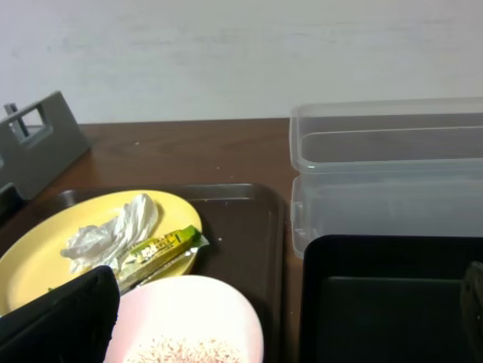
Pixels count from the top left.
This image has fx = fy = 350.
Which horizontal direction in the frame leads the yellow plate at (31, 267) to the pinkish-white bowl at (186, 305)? right
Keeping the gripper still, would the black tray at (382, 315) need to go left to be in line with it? yes
